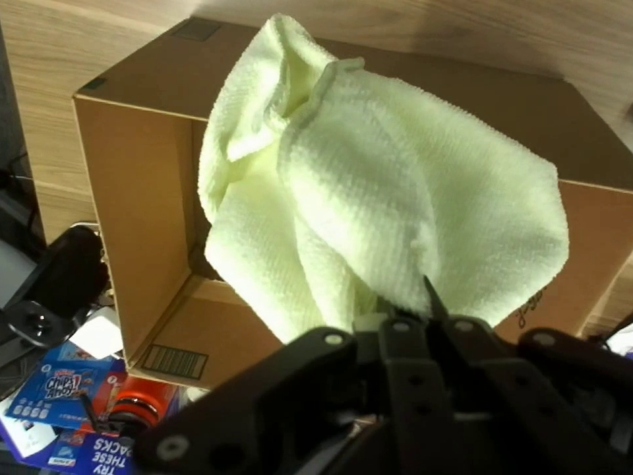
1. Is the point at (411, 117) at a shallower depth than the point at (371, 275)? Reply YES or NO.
NO
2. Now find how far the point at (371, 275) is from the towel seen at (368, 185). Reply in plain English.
The real-world distance between the towel seen at (368, 185) and the point at (371, 275) is approximately 30 mm.
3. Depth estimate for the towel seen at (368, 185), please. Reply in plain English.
From the viewpoint of this photo, the towel seen at (368, 185) is 158 mm away.
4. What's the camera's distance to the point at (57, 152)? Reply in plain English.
In camera coordinates, the point at (57, 152) has a depth of 734 mm.
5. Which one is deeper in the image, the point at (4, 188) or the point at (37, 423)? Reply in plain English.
Between the point at (37, 423) and the point at (4, 188), the greater distance from the camera belongs to the point at (4, 188).
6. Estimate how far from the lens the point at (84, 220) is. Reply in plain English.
The depth of the point at (84, 220) is 807 mm.
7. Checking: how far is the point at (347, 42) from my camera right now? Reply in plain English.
The point at (347, 42) is at a depth of 584 mm.
